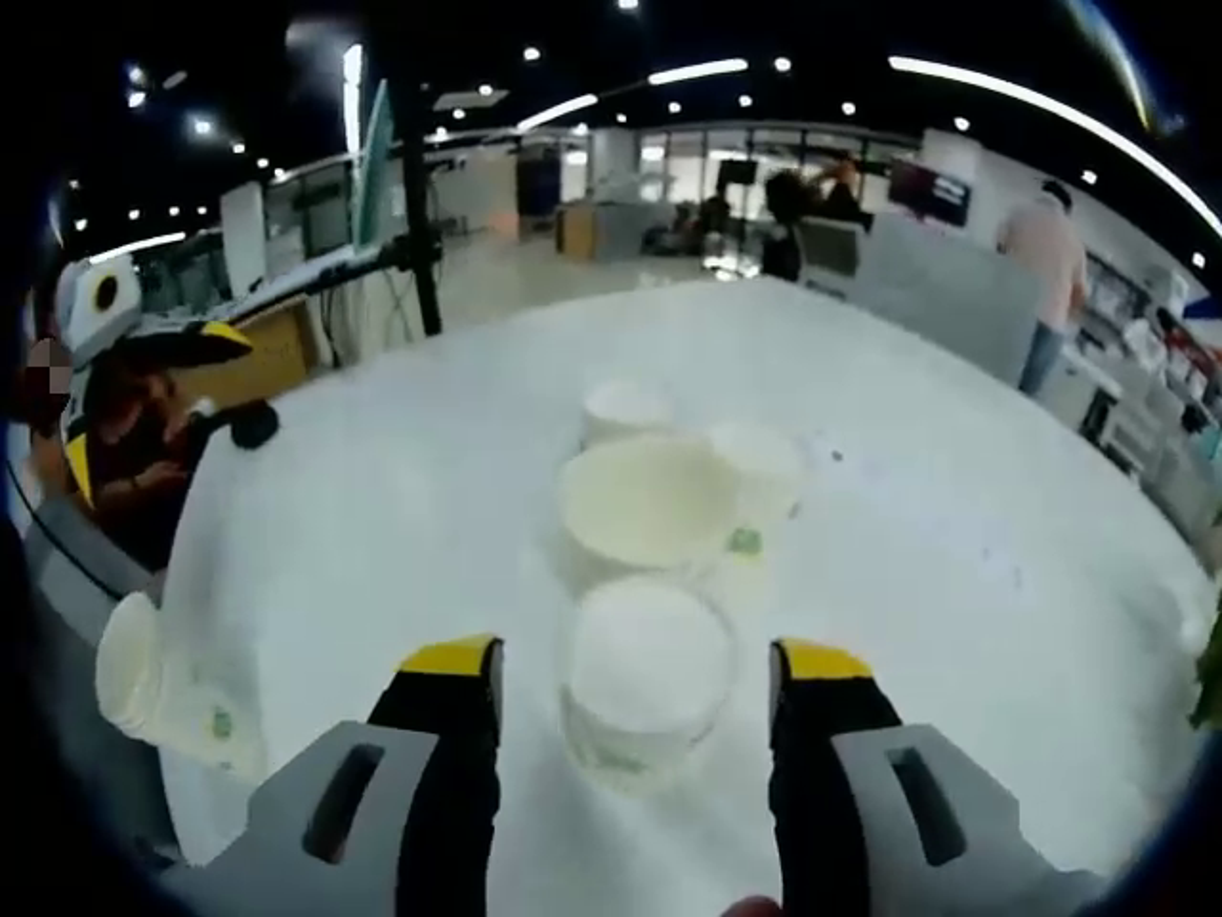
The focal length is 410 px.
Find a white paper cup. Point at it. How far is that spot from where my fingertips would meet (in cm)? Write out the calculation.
Where the fingertips would meet: pixel (665, 631), depth ≈ 12.8 cm
White paper cup: pixel (621, 409), depth ≈ 20.8 cm
Ahead = object depth - fingertip depth = 20.8 - 12.8 = 8.0 cm
Right of the fingertips ≈ -1.7 cm
Down from the fingertips ≈ -8.4 cm
Total distance = √(ahead² + right² + down²) = √(8.0² + (-1.7)² + (-8.4)²) = 11.7 cm
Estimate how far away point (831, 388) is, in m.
0.426
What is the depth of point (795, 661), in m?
0.090
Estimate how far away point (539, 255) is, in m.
4.834
